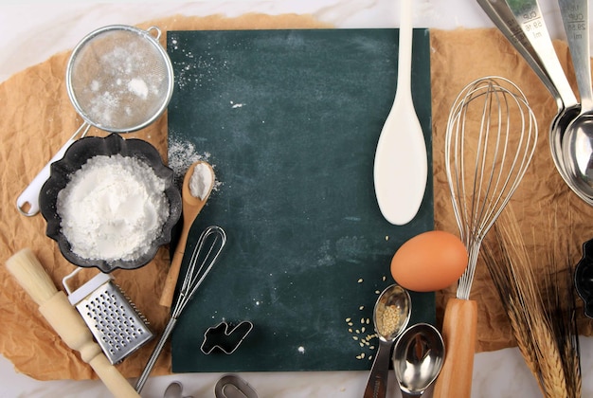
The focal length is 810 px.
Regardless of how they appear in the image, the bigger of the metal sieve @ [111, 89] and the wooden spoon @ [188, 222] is the metal sieve.
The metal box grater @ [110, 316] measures 36 mm across.
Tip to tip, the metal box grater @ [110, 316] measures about 74 mm.
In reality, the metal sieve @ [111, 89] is 80 mm wide.
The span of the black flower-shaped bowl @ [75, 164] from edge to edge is 101 mm.
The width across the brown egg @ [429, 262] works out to 42 mm.
